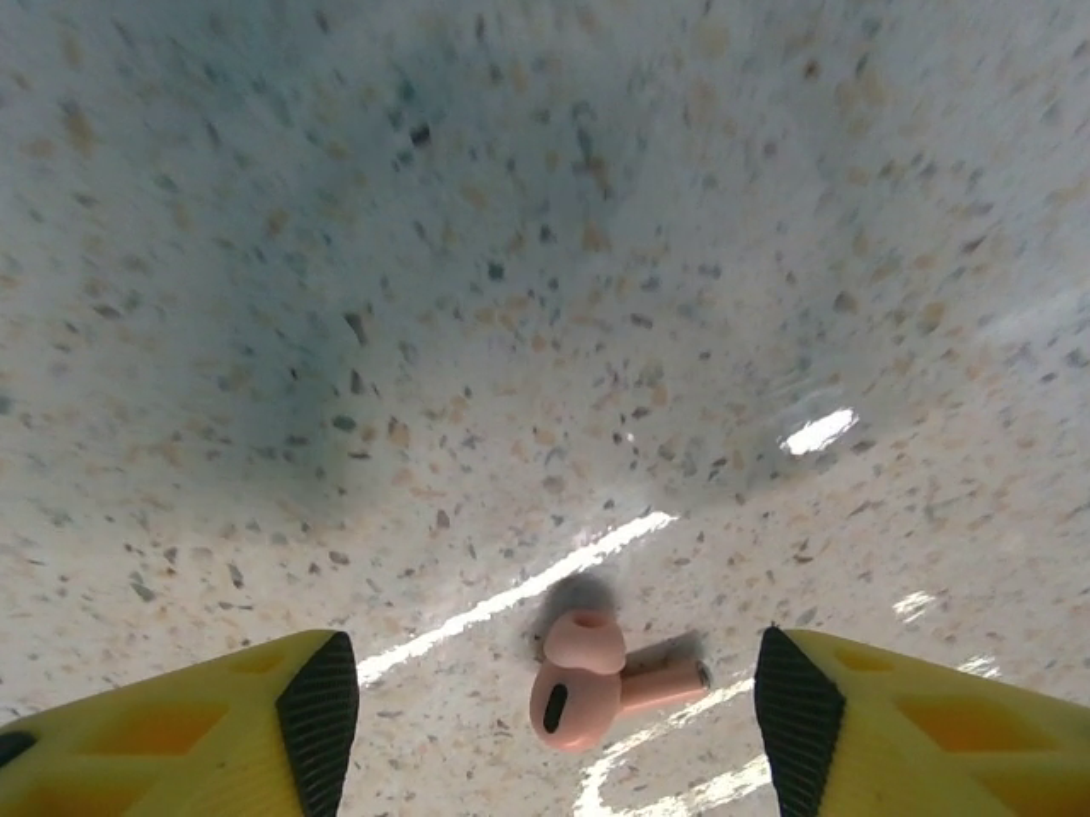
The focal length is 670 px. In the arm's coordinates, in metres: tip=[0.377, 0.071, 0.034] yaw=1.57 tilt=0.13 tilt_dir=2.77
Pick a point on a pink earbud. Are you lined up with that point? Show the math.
Pink earbud: at (581, 693)
Where the gripper would land: (550, 573)
Offset right in the image ≈ 0.005 m
Offset up in the image ≈ -0.016 m
Image right, in the arm's axes = (cos(yaw), sin(yaw)) = (cos(1.57), sin(1.57)) = (0.001, 1.000)
Image up, in the arm's axes = (-sin(yaw), cos(yaw)) = (-1.000, 0.001)
Move = offset right · image right + offset up · image up = 0.005 · (0.001, 1.000) + (-0.016) · (-1.000, 0.001) = (0.016, 0.005) m
New position = tip + move = (0.377, 0.071) + (0.016, 0.005) = (0.393, 0.076) m
Length of the move = √(0.016² + 0.005²) = 0.017 m
Lined up (within 0.02 m)? 0.017 < 0.02, so yes
